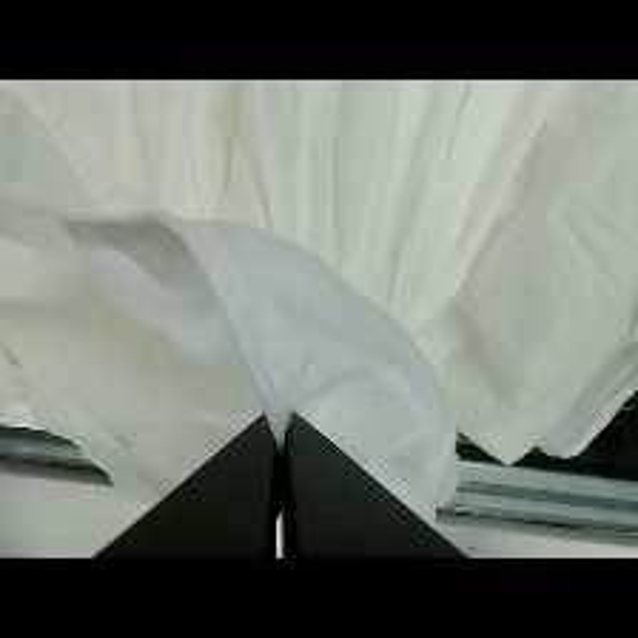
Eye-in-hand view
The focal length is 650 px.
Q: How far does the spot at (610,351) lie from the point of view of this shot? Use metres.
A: 0.324 m
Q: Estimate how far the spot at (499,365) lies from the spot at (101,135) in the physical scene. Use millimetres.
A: 239 mm
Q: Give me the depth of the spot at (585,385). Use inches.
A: 13.1 in
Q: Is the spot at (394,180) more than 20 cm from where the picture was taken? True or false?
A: true
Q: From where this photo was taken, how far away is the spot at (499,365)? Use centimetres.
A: 34.1 cm
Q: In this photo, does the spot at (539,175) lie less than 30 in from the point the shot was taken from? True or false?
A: true
